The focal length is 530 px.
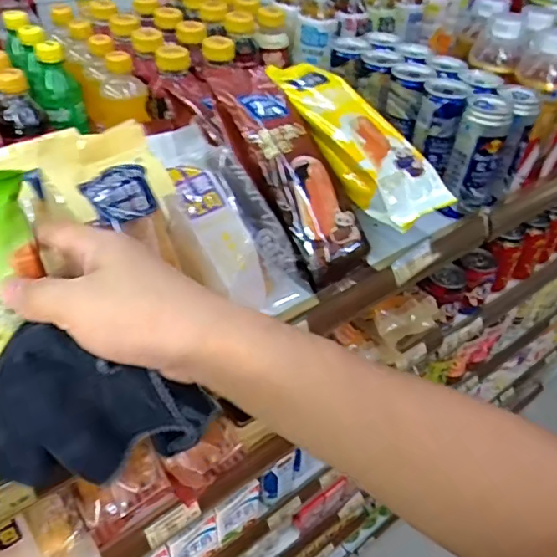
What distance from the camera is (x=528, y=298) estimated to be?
1075 millimetres

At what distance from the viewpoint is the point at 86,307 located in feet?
0.845

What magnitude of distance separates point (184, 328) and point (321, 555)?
1014 millimetres

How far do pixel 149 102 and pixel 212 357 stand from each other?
0.511 meters

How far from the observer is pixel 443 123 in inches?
22.48

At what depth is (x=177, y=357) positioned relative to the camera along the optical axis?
0.261m

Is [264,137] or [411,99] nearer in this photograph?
[264,137]

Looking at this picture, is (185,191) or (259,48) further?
(259,48)

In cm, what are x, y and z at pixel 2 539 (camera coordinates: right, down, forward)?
(-24.2, 22.9, 46.2)

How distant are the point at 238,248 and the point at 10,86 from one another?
348 millimetres

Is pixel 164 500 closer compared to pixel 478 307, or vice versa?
pixel 164 500

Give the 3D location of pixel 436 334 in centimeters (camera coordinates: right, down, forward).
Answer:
(22.7, 8.1, 75.2)

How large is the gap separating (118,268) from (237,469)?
0.363 metres

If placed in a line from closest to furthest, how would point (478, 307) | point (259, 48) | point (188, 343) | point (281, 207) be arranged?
point (188, 343) < point (281, 207) < point (259, 48) < point (478, 307)

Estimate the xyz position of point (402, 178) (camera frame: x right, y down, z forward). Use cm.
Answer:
(12.3, -9.9, 52.0)

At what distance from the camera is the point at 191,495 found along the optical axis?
0.536 meters

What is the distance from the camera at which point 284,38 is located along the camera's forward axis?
759mm

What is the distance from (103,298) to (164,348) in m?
0.038

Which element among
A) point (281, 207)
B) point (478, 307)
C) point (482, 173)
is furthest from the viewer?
point (478, 307)

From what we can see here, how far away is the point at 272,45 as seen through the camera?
2.498 ft

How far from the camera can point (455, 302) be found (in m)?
0.792

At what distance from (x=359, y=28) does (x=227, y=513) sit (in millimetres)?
718

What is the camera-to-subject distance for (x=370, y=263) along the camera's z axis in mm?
557
